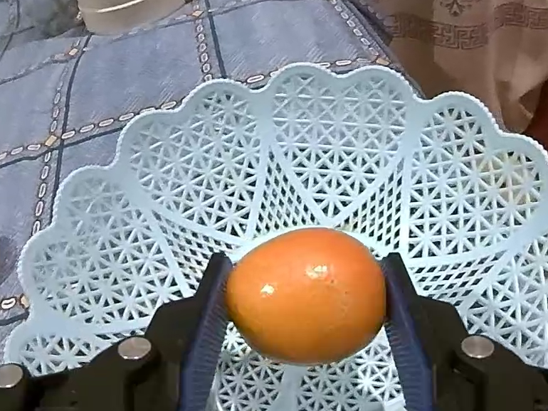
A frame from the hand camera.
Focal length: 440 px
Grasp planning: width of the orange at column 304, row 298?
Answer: 0.038 m
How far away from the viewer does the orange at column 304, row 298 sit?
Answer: 0.096 m
